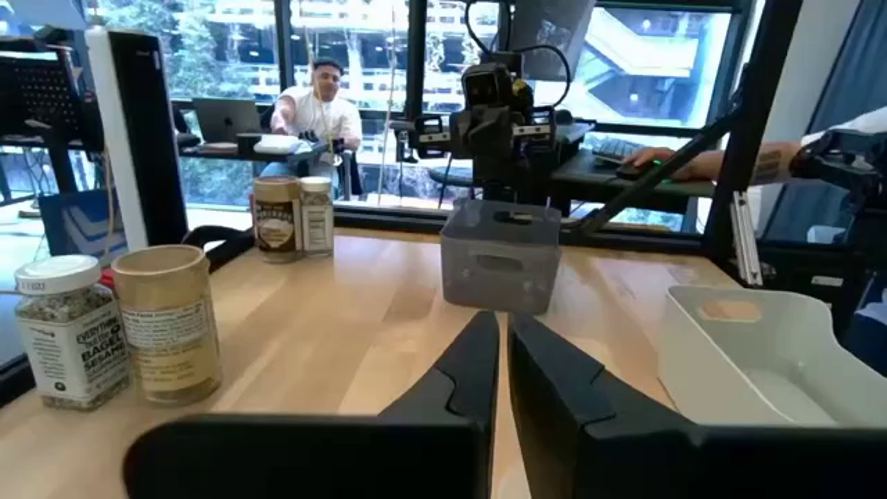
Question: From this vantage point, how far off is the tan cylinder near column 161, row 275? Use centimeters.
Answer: Looking through the camera, the tan cylinder near column 161, row 275 is about 30.2 centimeters away.

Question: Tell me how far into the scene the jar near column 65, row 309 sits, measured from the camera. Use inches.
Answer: The jar near column 65, row 309 lies at roughly 12.0 inches from the camera.

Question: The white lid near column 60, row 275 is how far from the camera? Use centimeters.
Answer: From the lens, the white lid near column 60, row 275 is about 29.9 centimeters away.

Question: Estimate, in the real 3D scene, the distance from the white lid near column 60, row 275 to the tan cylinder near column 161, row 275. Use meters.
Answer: Taking depth into account, the white lid near column 60, row 275 and the tan cylinder near column 161, row 275 are 0.067 meters apart.

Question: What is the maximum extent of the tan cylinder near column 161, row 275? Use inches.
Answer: The estimate for the length of the tan cylinder near column 161, row 275 is 4.7 inches.

